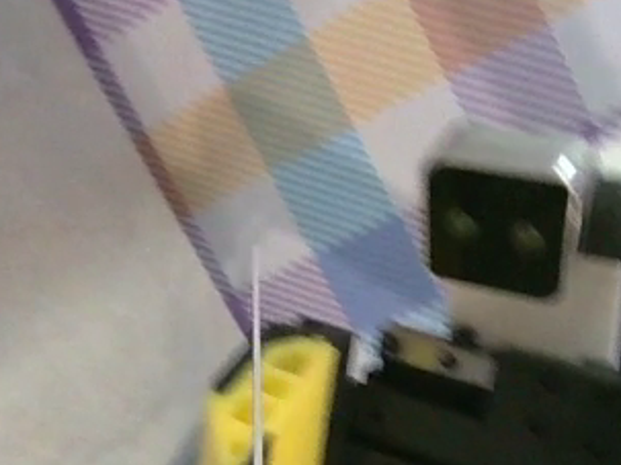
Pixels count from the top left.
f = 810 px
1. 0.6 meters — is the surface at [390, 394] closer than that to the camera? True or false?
True.
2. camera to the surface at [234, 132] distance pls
0.747 meters.
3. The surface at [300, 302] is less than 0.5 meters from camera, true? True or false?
False.
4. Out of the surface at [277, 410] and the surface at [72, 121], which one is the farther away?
The surface at [72, 121].
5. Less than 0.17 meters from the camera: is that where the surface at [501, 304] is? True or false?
False.
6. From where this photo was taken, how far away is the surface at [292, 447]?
0.225 meters.
